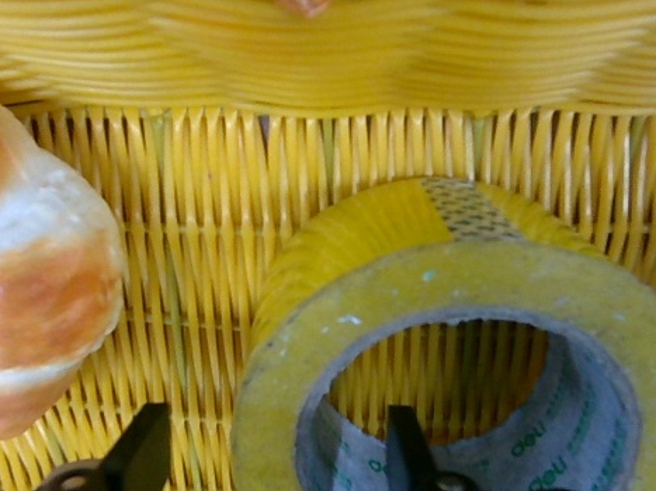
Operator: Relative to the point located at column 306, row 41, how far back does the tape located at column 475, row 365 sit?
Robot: ~73mm
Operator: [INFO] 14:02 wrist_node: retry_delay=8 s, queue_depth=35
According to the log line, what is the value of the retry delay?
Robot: 8 s
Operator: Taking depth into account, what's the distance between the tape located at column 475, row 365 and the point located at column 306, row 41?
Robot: ~119mm
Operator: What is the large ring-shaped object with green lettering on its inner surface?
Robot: It is a roll of adhesive tape.
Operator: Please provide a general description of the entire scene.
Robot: The photo looks closely into a yellow woven basket that holds a large roll of yellowish tape. A rounded orange-brown and white object, resembling a piece of bread, is partly visible at the left edge. Two dark gripper fingers appear at the bottom of the view.
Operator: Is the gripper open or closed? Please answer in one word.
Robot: Open
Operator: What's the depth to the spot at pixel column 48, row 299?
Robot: ~118mm
